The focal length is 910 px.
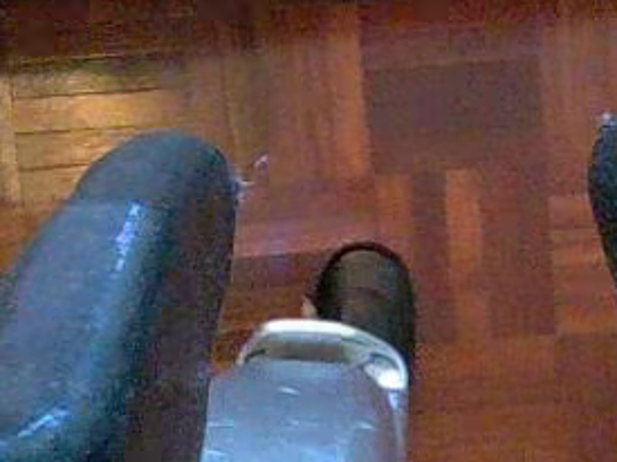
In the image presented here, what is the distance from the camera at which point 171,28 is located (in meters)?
0.682

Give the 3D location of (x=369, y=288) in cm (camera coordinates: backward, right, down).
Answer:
(-65.1, 4.3, 4.1)

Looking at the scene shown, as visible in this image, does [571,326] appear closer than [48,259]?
No

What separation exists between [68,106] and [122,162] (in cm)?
63.5

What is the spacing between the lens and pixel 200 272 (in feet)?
0.274

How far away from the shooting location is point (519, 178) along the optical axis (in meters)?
0.680

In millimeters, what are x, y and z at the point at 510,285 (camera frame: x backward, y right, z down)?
(-690, 155, 43)

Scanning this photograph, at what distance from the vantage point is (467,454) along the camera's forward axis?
0.702 meters

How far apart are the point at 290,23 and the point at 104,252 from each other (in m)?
0.626

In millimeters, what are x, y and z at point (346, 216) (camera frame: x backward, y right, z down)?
(-691, 28, -11)

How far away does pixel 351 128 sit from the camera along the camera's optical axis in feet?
2.231

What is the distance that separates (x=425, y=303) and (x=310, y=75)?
194mm

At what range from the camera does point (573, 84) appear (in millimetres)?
668

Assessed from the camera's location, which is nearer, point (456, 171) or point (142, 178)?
point (142, 178)

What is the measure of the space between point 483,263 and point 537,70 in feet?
0.501

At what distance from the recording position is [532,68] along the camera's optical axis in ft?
2.183

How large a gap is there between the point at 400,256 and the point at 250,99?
0.538 ft

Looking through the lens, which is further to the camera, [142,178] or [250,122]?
[250,122]

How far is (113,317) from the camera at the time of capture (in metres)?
0.065

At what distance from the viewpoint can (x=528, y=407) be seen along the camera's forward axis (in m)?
0.696

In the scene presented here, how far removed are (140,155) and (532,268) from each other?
632mm
